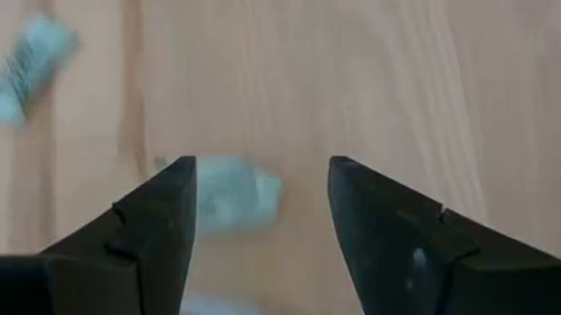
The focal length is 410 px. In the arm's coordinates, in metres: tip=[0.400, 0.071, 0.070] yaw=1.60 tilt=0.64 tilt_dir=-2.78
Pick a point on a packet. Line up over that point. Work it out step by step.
Packet: at (235, 191)
Spot straight below the gripper: (286, 181)
Error right in the image ≈ -0.022 m
Error up in the image ≈ -0.004 m
Image right, in the arm's axes = (cos(yaw), sin(yaw)) = (cos(1.60), sin(1.60)) = (-0.029, 1.000)
Image up, in the arm's axes = (-sin(yaw), cos(yaw)) = (-1.000, -0.029)
Move = error right * image right + error up * image up = -0.022 * (-0.029, 1.000) + (-0.004) * (-1.000, -0.029) = (0.005, -0.022) m
Goal = tip + move = (0.400, 0.071) + (0.005, -0.022) = (0.405, 0.049) m
Distance to move = sqrt(0.005^2 + (-0.022)^2) = 0.023 m
Lined up before moving (within 0.02 m)? 0.023 >= 0.02, so no
